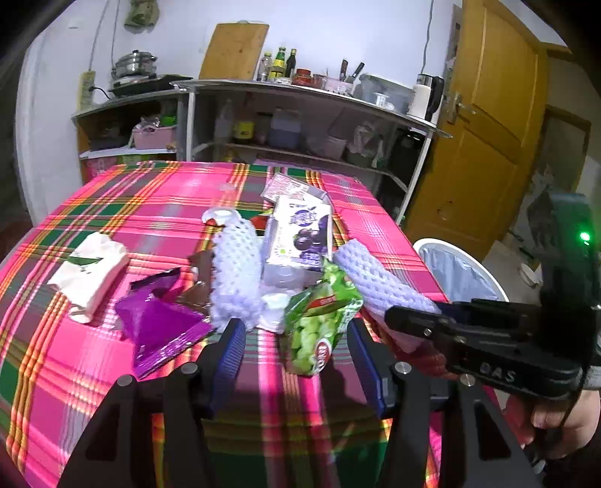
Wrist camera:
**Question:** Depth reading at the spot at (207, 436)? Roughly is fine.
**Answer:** Approximately 0.09 metres.

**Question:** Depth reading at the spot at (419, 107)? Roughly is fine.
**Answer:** Approximately 0.70 metres.

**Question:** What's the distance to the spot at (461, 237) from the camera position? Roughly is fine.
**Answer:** Approximately 1.21 metres.

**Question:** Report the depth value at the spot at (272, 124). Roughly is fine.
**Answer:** Approximately 1.01 metres.

